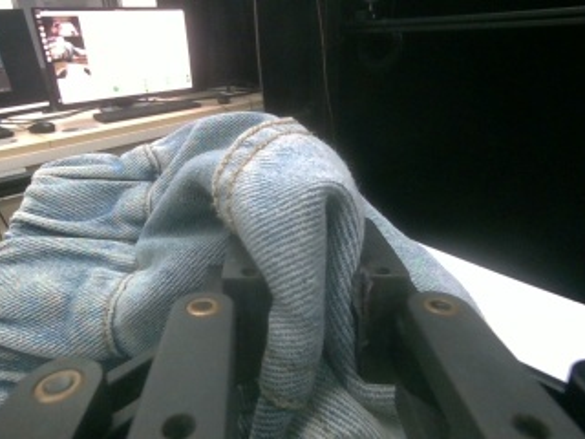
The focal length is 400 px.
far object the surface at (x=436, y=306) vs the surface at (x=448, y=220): The surface at (x=448, y=220)
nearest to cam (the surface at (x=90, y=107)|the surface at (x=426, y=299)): The surface at (x=426, y=299)
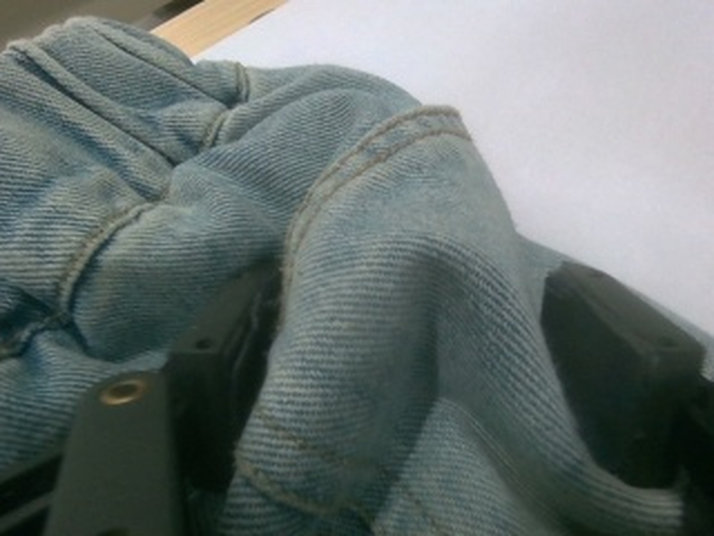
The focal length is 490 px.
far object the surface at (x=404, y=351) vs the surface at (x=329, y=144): The surface at (x=329, y=144)
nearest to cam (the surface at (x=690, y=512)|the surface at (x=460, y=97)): The surface at (x=690, y=512)
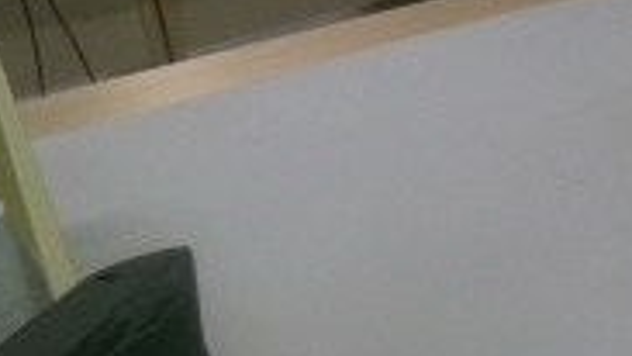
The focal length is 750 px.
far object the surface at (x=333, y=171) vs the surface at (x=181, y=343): The surface at (x=333, y=171)
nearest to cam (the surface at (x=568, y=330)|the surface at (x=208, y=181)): The surface at (x=568, y=330)
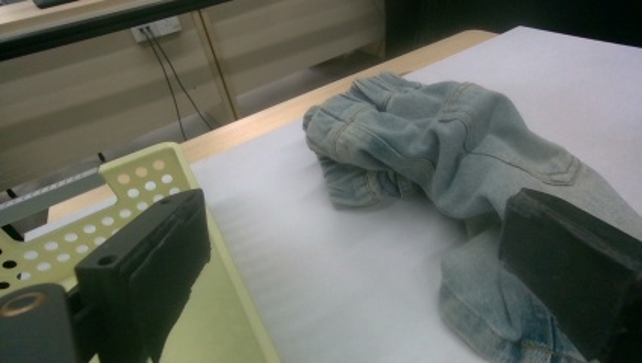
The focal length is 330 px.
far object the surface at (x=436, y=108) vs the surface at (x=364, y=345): The surface at (x=436, y=108)
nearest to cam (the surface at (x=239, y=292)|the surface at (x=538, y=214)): The surface at (x=538, y=214)
